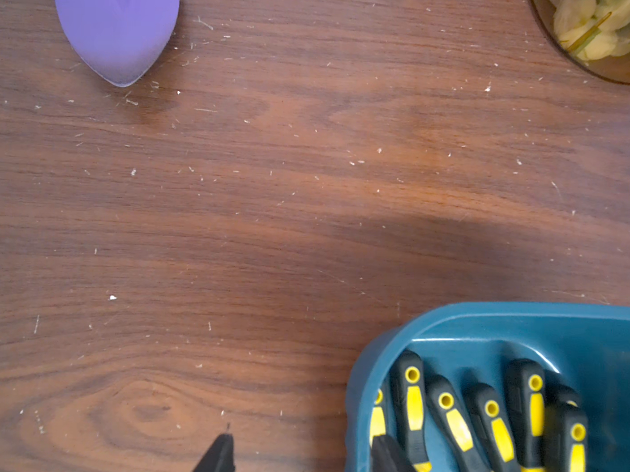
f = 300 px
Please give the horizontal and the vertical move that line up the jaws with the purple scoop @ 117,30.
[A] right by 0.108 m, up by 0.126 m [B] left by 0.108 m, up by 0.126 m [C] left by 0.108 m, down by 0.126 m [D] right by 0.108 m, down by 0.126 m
B
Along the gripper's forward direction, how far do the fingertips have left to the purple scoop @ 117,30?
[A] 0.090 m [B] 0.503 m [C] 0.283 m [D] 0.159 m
D
